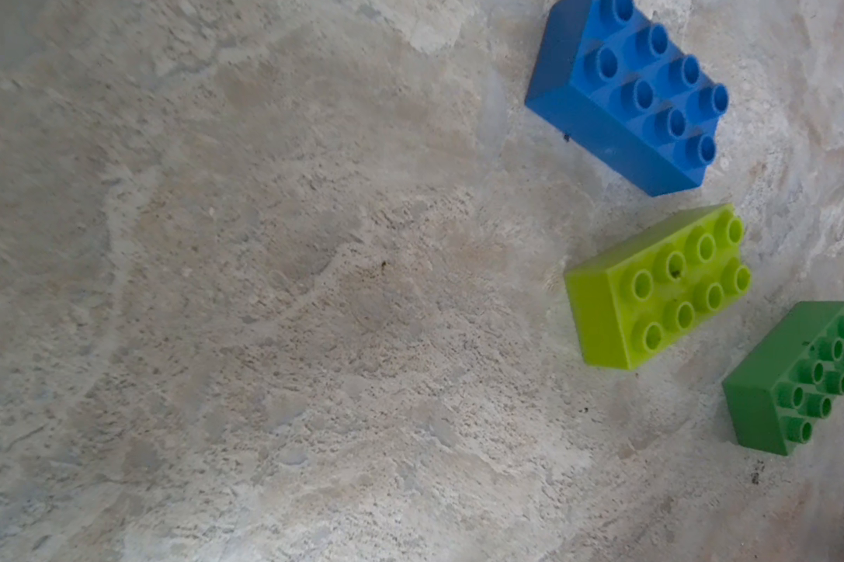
Question: What size is the blue brick at (626, 93) along its longest edge (cm)? Say it as you would aloud.
Answer: Seven centimetres

Question: How much distance separates the camera from the lime brick at (662, 281) (cm)? Say it as you would aloud.
Answer: Sixteen centimetres

Question: I need the actual distance from the lime brick at (662, 281) to the blue brick at (626, 93), not the on-screen one. In cm, please. Say it as you would aloud.
Answer: Five centimetres

